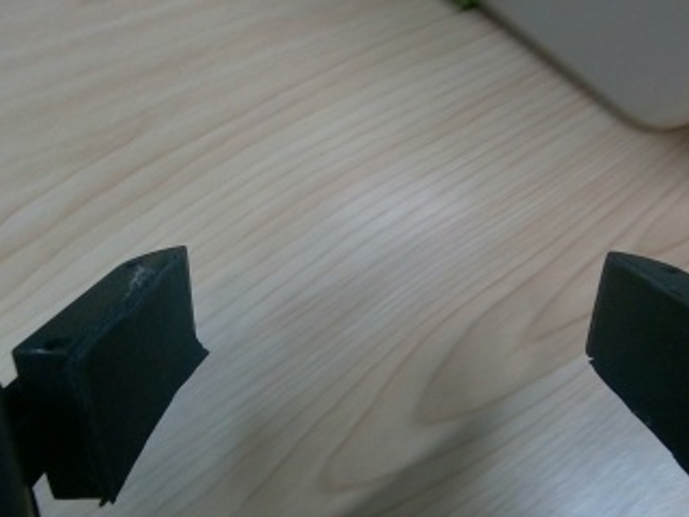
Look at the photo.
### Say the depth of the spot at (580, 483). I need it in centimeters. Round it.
About 11 centimeters

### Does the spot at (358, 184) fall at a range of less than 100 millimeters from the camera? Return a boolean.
False

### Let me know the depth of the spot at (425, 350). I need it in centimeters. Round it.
About 13 centimeters

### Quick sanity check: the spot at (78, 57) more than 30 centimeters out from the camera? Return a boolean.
False

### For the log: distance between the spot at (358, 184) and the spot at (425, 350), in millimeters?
About 61 millimeters

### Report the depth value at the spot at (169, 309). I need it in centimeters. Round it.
About 8 centimeters

